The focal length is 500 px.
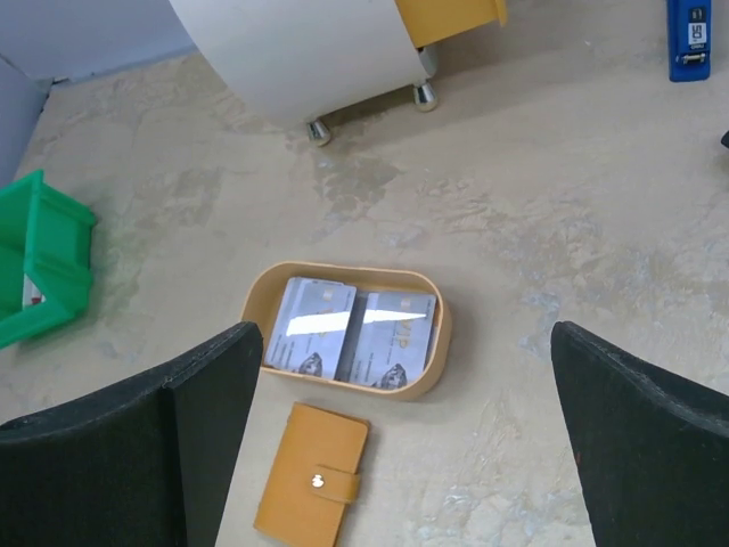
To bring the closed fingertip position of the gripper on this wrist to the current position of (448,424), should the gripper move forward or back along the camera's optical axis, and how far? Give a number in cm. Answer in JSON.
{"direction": "forward", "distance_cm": 24.0}

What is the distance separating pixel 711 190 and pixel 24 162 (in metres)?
0.909

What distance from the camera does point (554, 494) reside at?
1.115 feet

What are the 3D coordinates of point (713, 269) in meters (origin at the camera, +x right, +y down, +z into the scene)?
(0.268, -0.003, 0.353)

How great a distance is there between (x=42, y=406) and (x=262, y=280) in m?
0.315

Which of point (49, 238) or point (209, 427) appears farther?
point (49, 238)

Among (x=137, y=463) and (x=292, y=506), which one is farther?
(x=292, y=506)

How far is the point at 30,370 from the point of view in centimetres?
60.4

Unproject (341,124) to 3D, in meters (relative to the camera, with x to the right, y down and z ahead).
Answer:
(-0.025, -0.168, 0.567)

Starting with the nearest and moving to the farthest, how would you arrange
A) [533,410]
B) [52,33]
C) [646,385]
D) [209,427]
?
[646,385] → [209,427] → [533,410] → [52,33]

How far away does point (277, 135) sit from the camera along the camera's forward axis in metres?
0.601

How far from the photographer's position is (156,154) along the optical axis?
676 mm

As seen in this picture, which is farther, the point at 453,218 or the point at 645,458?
the point at 453,218

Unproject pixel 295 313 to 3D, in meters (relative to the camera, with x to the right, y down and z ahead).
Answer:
(-0.061, 0.037, 0.459)

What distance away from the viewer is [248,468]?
444mm

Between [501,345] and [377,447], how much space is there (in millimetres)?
132

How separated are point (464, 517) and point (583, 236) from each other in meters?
0.245

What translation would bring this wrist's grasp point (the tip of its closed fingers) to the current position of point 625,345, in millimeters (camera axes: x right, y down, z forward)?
(187, 37, 209)

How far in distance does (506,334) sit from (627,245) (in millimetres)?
123

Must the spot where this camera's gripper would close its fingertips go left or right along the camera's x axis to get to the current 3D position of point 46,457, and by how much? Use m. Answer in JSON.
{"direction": "left", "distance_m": 0.053}

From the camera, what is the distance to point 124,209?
65.6cm

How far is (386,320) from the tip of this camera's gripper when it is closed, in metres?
0.287

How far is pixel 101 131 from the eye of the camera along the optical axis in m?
0.748

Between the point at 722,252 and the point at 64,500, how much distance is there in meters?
0.429

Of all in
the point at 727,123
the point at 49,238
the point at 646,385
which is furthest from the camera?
the point at 49,238

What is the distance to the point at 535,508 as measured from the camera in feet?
1.119

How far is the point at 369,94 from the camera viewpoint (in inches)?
19.09
